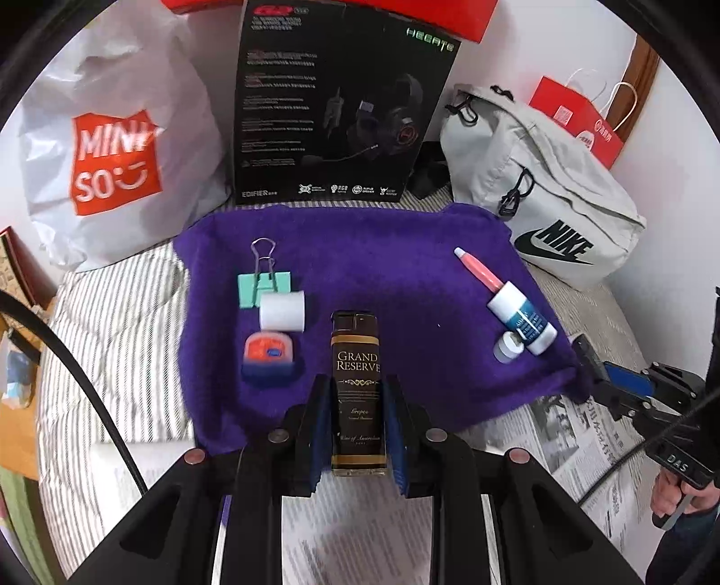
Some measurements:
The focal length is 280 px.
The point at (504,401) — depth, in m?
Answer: 0.171 m
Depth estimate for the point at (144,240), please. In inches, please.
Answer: 7.9 in
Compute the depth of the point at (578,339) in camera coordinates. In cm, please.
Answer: 27.0 cm
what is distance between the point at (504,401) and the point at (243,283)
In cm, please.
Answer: 21.4 cm
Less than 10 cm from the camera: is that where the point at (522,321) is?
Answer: No
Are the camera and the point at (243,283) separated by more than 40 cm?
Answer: No
